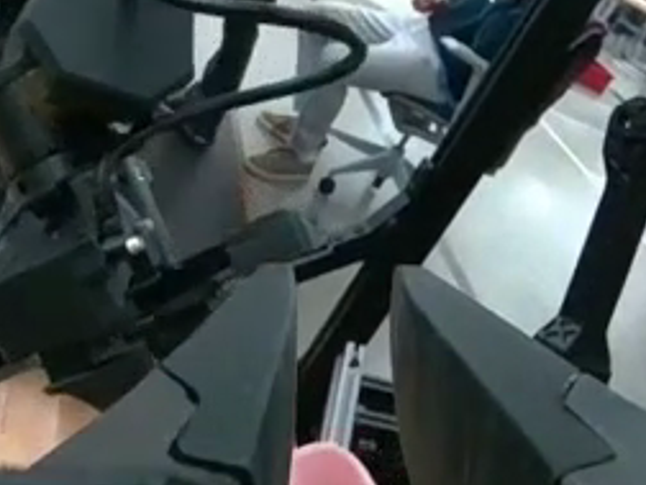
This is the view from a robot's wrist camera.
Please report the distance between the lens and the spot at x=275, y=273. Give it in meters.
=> 0.10 m.
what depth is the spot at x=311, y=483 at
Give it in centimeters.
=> 49 cm.
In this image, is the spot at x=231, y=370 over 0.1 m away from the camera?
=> No.
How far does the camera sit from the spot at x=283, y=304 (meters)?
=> 0.09 m.
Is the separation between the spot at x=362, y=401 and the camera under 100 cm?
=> Yes.
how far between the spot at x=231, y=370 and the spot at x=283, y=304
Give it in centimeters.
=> 2 cm.
